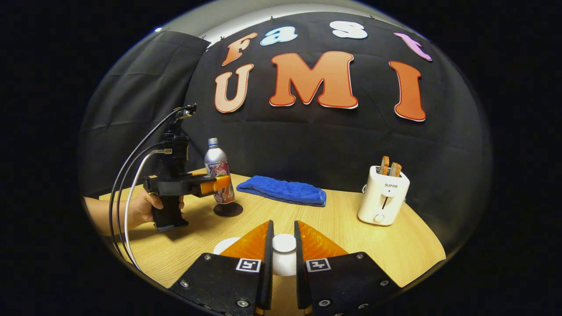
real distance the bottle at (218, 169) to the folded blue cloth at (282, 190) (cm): 30
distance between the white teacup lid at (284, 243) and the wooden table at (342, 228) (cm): 30
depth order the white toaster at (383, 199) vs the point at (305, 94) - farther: point at (305, 94)
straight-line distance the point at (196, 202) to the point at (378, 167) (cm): 67
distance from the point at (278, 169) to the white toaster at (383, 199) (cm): 48
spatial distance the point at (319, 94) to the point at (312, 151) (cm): 27
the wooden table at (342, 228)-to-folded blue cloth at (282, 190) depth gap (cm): 23
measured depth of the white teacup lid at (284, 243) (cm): 11
